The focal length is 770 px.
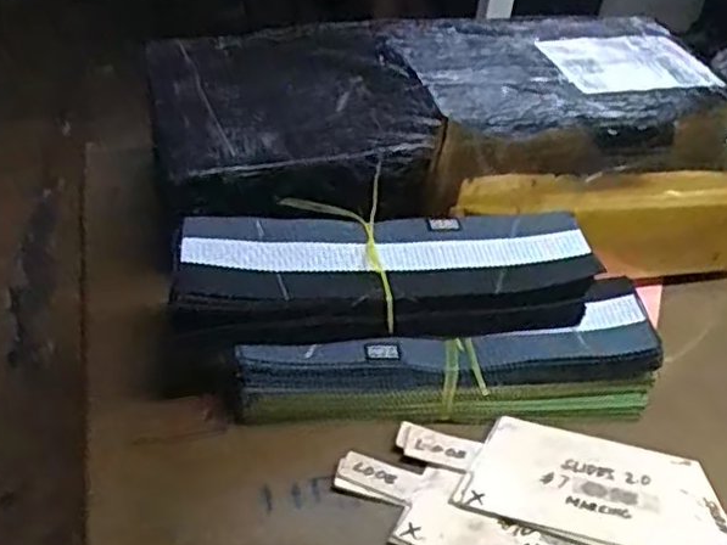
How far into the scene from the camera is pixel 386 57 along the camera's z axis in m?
0.678

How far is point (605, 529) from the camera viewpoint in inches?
18.76

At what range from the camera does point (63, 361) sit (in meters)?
1.664

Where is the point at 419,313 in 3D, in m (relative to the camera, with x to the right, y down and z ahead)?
(0.036, 0.026, 0.491)

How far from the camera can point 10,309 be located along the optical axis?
1806mm

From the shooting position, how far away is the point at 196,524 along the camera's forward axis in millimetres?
458

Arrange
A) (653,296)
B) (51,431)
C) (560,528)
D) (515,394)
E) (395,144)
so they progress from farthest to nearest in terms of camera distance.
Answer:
(51,431)
(653,296)
(395,144)
(515,394)
(560,528)

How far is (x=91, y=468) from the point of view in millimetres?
480

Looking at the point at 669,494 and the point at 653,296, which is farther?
the point at 653,296

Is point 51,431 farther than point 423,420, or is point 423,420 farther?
point 51,431

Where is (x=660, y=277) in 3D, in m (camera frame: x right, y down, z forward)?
(0.259, 0.005, 0.664)

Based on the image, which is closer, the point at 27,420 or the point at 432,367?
the point at 432,367

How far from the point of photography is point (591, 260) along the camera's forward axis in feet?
1.675

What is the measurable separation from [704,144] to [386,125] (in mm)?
259

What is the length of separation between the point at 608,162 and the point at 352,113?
206 millimetres

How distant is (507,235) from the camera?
529mm

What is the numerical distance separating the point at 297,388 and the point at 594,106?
348mm

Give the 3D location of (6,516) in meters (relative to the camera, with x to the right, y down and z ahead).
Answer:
(-0.534, 0.366, 1.167)

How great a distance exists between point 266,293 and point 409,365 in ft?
0.345

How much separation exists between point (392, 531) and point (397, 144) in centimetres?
28.5

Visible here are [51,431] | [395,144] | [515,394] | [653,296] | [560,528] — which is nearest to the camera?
[560,528]

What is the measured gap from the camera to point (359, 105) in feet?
2.026

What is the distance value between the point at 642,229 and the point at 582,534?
0.841 feet
